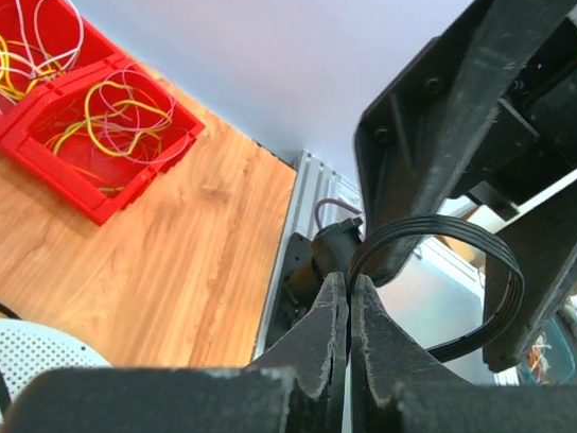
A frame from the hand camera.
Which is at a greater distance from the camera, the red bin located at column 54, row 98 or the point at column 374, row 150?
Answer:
red bin located at column 54, row 98
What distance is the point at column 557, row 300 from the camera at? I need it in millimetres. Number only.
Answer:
149
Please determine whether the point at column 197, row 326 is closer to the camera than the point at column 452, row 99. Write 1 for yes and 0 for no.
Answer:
0
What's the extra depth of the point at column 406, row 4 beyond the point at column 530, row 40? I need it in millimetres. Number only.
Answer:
521
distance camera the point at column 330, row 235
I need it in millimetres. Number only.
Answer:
549
